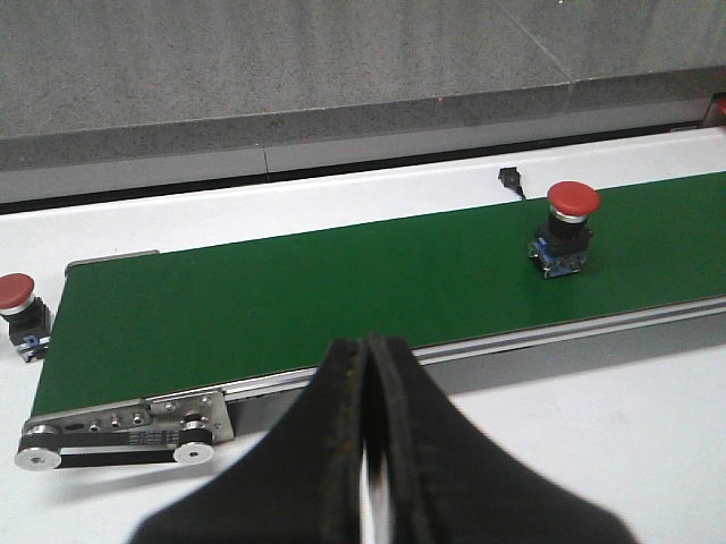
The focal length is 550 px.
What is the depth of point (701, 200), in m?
0.53
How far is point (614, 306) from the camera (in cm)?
43.4
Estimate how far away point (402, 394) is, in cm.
9.0
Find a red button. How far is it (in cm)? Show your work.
Pixel: (575, 198)
Opposite edges: (549, 198), (599, 198)
Size in pixels = 599 - 549 = 50 px
Real size ≈ 3.6 cm
Depth = focal length * real size / size in pixels = 550 * 3.6 / 50 = 39.6 cm
